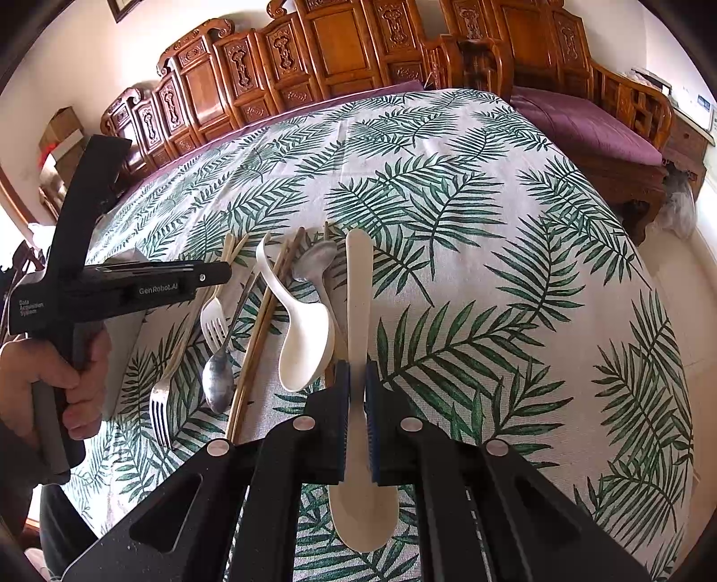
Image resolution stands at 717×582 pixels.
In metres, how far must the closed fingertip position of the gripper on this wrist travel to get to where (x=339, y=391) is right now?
0.031

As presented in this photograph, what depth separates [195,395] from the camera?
0.183 meters

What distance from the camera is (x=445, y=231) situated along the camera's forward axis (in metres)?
0.214

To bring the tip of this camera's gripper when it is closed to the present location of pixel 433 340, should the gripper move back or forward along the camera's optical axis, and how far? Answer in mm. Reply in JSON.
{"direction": "forward", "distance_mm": 38}

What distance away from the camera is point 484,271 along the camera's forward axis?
0.608 ft

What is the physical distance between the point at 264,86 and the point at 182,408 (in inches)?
52.00

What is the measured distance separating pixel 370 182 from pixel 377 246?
0.333 ft

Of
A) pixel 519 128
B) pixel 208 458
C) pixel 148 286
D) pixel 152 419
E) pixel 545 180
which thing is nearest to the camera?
pixel 208 458

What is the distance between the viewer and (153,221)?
412 millimetres

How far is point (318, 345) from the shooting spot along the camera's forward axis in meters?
0.151

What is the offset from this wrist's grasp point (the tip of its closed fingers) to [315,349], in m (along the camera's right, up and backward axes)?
(-0.024, 0.010, -0.023)

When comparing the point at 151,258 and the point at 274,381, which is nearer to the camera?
the point at 274,381

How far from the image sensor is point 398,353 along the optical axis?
168 mm

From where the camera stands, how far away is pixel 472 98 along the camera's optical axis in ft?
1.313

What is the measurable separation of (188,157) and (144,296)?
1390 mm

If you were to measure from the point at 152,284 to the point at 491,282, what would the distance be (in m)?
0.213

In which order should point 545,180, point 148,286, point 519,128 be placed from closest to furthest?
point 148,286, point 545,180, point 519,128

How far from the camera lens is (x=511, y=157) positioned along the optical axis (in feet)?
0.848

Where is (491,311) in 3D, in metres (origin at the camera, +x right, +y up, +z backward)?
(0.088, -0.006, -0.167)

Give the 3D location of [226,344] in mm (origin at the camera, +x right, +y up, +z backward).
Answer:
(-100, -32, -195)

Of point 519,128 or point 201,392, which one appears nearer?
point 201,392

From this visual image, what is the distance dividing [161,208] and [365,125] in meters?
0.428

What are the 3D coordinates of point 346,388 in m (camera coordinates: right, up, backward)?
(-0.004, -0.033, -0.102)

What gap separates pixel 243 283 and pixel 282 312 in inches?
2.39

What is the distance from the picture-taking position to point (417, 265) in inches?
7.95

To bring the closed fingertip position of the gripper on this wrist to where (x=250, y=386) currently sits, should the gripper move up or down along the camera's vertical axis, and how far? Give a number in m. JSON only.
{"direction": "down", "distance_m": 0.022}

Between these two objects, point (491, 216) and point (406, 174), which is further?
point (406, 174)
